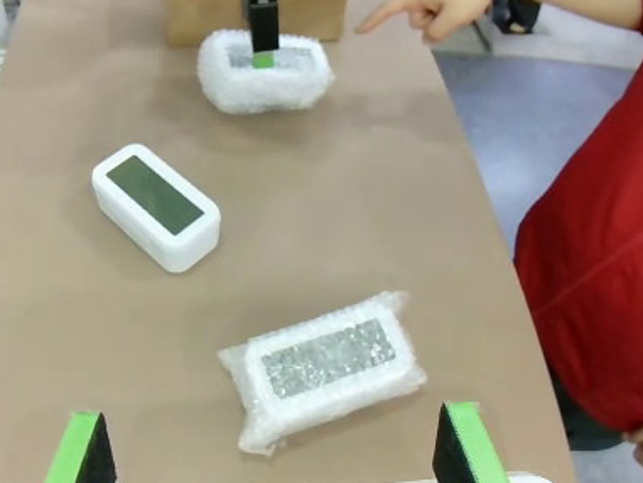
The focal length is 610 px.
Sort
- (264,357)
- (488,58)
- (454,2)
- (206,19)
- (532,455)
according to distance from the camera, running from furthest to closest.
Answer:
(488,58), (206,19), (454,2), (532,455), (264,357)

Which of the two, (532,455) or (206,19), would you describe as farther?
(206,19)

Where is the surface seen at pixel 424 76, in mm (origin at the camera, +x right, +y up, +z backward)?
(143, 224, -813)

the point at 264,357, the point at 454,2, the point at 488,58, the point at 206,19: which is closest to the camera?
the point at 264,357

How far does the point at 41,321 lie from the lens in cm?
54.0

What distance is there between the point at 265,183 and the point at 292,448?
29.3 centimetres

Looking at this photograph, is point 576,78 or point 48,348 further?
point 576,78

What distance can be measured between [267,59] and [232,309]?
10.08 inches

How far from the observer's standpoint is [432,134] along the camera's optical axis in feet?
2.458

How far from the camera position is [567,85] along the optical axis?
237.9 cm

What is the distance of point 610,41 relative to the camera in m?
2.660

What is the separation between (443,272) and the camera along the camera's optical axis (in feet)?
2.086

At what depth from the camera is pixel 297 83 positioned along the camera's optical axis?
69.5cm

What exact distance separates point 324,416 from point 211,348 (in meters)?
0.129

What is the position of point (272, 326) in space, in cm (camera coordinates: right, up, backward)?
(-4.6, -8.0, -57.3)

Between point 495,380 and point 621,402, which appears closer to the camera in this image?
point 495,380

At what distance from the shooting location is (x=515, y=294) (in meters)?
0.631

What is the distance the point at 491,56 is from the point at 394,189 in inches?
76.22

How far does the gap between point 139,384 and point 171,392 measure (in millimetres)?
30

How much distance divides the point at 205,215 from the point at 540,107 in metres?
2.001

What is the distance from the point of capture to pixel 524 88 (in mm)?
2305

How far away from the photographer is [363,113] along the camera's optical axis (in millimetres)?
754

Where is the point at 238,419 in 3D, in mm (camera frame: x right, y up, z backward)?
(-71, -155, -517)
